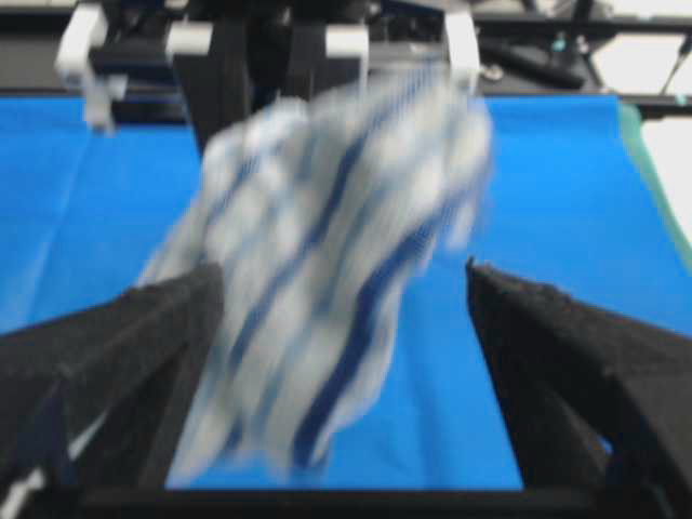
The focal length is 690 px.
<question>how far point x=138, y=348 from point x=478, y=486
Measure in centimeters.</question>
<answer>I'd say 33.0 cm.</answer>
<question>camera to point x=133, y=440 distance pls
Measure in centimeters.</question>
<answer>Depth: 12.9 cm.</answer>
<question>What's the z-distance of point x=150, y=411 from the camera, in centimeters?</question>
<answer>That's 13.3 cm.</answer>
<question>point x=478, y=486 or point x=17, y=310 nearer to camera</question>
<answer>The closer one is point x=478, y=486.</answer>
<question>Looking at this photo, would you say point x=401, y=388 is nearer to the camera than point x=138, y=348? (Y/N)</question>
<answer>N</answer>
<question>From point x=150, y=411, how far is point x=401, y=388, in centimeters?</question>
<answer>The distance is about 33.3 cm.</answer>
